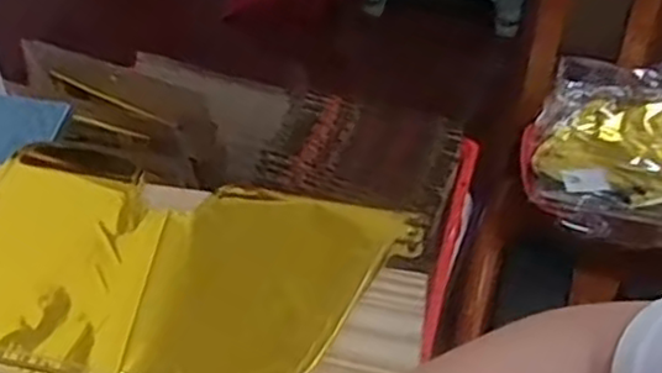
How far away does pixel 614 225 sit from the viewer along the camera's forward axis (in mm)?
905

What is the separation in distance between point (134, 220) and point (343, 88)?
1719 mm

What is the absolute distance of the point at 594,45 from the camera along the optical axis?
2.275m

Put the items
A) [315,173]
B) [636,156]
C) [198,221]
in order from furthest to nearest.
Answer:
[636,156], [315,173], [198,221]

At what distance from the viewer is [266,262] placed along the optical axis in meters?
0.502

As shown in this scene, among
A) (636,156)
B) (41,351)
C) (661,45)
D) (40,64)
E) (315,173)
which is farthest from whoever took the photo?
(661,45)

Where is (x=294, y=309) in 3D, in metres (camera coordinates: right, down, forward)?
(-0.022, 0.074, 0.488)

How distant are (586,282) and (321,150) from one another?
1.118 feet

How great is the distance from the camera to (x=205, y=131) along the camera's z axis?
751 millimetres

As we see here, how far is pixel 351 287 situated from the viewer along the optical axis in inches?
19.95

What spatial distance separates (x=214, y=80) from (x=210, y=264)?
54.5 cm

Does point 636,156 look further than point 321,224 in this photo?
Yes

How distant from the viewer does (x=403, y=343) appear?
0.482m

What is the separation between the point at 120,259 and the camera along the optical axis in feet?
1.646

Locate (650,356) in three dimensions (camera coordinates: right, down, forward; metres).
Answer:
(0.143, 0.077, 0.380)

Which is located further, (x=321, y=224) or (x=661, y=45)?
(x=661, y=45)

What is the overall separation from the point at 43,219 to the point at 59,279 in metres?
0.055

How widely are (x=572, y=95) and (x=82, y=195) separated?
28.01 inches

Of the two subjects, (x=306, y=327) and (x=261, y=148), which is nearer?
(x=306, y=327)

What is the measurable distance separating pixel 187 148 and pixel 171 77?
0.986 feet

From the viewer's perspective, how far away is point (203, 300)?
0.479m

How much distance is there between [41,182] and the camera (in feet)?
1.810

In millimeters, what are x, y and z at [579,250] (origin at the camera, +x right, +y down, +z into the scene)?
(275, 71, 933)
